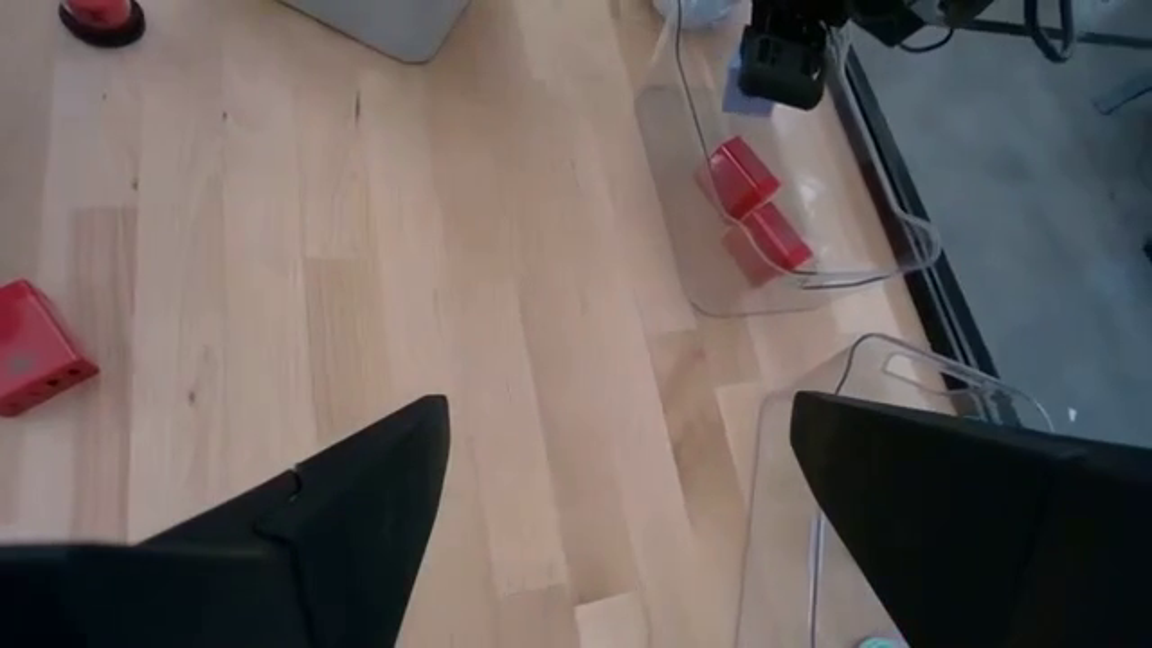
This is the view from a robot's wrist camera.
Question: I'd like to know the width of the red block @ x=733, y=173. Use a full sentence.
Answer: In reality, the red block @ x=733, y=173 is 5.7 cm wide.

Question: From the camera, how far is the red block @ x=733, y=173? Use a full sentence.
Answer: Along the camera's viewing axis, the red block @ x=733, y=173 is 48.3 cm out.

